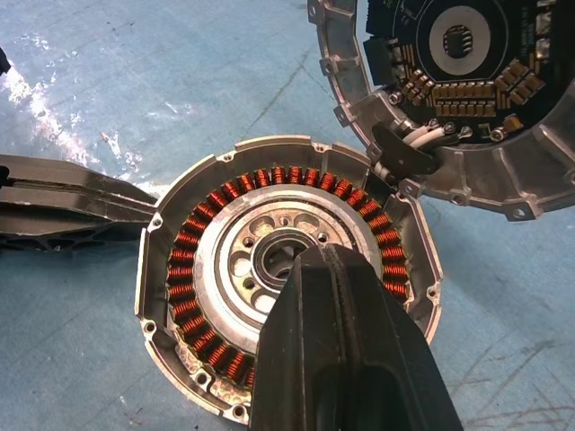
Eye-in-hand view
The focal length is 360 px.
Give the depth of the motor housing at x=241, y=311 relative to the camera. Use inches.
I'd estimate 4.4 inches.
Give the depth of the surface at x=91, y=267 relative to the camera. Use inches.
I'd estimate 5.8 inches.
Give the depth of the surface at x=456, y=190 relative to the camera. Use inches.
I'd estimate 4.2 inches.
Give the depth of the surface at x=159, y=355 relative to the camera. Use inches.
I'd estimate 4.0 inches.
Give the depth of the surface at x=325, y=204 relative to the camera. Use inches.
I'd estimate 5.1 inches.
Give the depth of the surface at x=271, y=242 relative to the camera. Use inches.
I'd estimate 4.8 inches.
